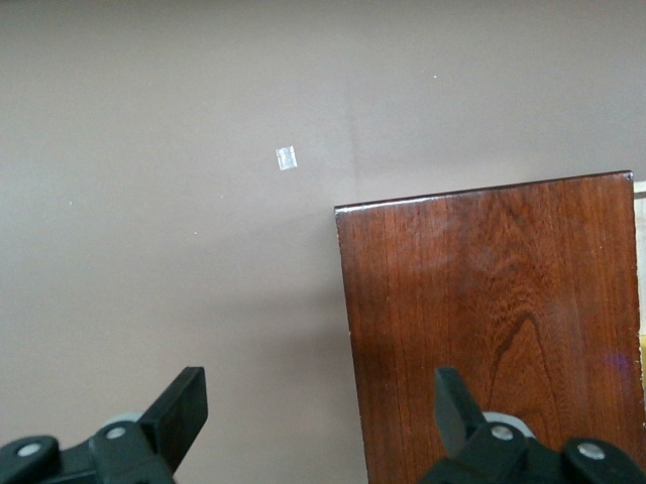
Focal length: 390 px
Q1. Give an estimate of the distance between the surface at (x=55, y=183) and the surface at (x=359, y=306). In cm, please.
A1. 48.1cm

Q2. Please tell me the depth of the surface at (x=448, y=159) as seen from the camera. In cm, please.
A2. 53.3cm

Q3. From this vantage point, how far off is the surface at (x=359, y=306)? In cm, please.
A3. 34.7cm

Q4. Give the depth of the surface at (x=200, y=158) relative to the camera. In cm, please.
A4. 53.9cm

